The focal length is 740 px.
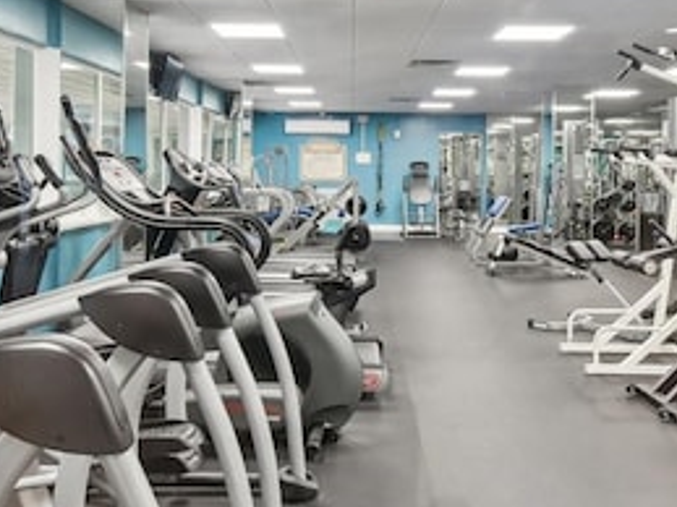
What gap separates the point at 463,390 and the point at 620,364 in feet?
3.51

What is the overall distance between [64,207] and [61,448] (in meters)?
2.02

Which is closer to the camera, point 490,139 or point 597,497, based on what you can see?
point 597,497

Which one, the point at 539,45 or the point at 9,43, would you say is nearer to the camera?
the point at 9,43

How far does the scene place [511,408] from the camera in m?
4.06

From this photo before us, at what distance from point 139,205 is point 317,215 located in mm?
3879

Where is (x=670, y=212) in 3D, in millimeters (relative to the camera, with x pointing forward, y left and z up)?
(4710, -2140, 277)

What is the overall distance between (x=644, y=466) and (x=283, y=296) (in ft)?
5.64

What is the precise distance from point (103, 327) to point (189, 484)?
1693mm

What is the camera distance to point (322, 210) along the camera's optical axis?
22.9 feet

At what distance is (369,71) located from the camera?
9.33 metres

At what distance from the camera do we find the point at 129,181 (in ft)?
9.97

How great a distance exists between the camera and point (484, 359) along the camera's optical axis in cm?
512

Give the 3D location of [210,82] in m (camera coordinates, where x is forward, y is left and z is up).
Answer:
(10.74, 1.86, 2.54)

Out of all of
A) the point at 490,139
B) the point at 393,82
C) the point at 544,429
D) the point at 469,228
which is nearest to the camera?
the point at 544,429

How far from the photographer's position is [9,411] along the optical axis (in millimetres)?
1133

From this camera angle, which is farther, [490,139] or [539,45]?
[490,139]

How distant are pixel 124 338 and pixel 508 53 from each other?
22.9ft

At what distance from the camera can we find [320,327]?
127 inches

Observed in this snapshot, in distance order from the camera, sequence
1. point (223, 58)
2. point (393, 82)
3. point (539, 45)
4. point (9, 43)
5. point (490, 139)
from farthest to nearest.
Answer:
1. point (490, 139)
2. point (393, 82)
3. point (223, 58)
4. point (539, 45)
5. point (9, 43)

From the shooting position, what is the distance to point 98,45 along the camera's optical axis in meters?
6.33

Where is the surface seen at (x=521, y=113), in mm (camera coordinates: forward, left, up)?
(14892, -3763, 2908)

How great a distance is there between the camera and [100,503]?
284cm
